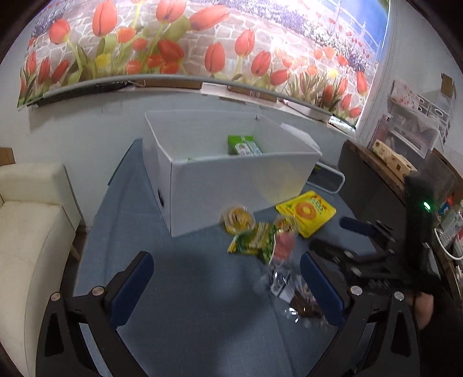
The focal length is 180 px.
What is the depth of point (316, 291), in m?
0.08
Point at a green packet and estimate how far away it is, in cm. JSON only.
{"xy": [257, 242], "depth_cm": 23.4}
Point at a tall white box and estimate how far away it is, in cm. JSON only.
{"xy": [195, 179], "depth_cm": 19.0}
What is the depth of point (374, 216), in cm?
103.3
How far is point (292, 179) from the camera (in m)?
0.31
